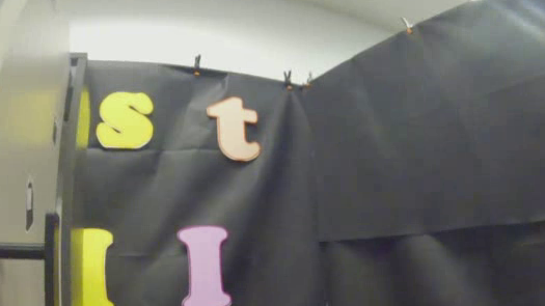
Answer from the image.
Question: Looking at this photo, would you say pixel (306,64) is nearer to the camera than pixel (359,263)?
Answer: No.

Question: Could you check if pixel (159,138) is closer to the camera than 80 inches?
Answer: Yes.

Question: Distance between pixel (333,230) and pixel (349,211) please
Answer: 3.6 inches.

